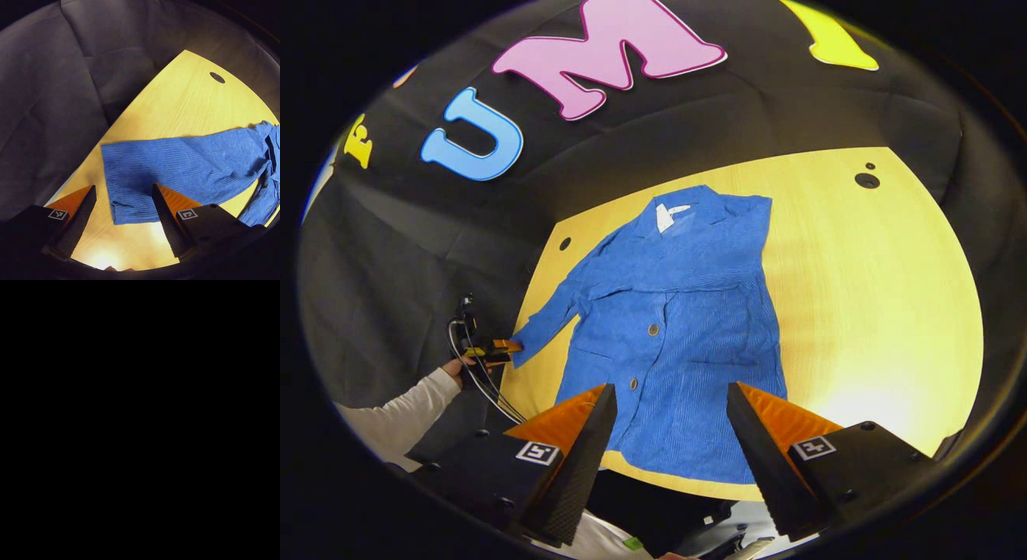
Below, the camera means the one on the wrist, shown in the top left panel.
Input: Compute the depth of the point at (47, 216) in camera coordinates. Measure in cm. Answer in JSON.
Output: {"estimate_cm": 5.8}
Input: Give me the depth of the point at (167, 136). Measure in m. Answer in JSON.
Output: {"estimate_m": 0.207}
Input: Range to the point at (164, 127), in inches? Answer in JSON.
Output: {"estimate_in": 8.3}
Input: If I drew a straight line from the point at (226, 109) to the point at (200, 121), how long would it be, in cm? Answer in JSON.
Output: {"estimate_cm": 11.3}
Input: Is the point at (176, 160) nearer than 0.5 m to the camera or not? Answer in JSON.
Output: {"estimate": true}
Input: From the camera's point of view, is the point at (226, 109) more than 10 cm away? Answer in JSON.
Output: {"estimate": true}
